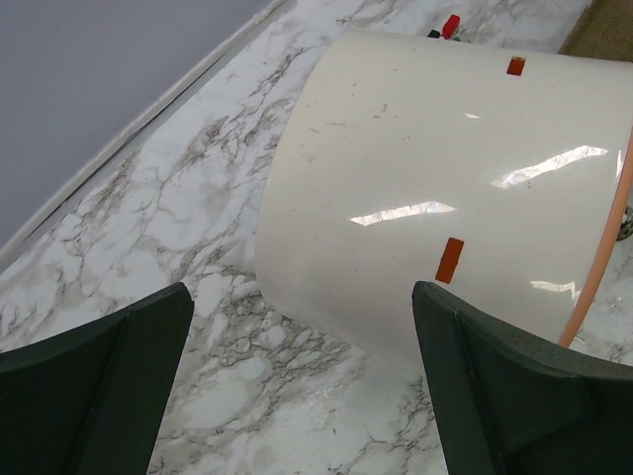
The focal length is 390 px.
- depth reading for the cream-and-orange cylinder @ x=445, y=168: 19 centimetres
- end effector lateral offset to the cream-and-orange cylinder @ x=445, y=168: right by 7 centimetres
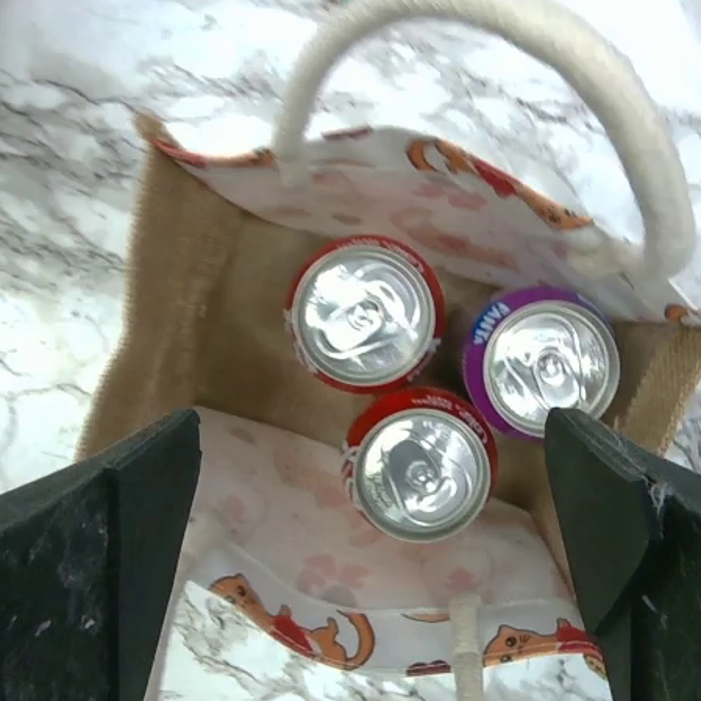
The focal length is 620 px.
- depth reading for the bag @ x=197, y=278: 28 centimetres
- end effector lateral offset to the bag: left by 9 centimetres
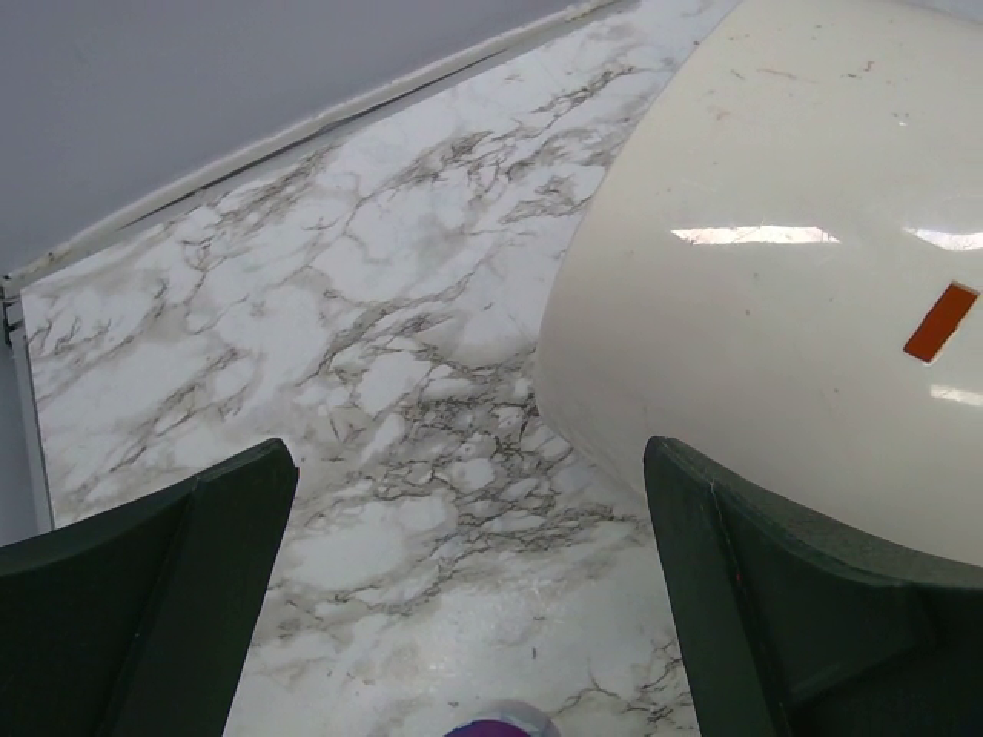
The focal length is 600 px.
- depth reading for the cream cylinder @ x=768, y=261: 18 centimetres
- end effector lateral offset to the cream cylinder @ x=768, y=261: right by 9 centimetres
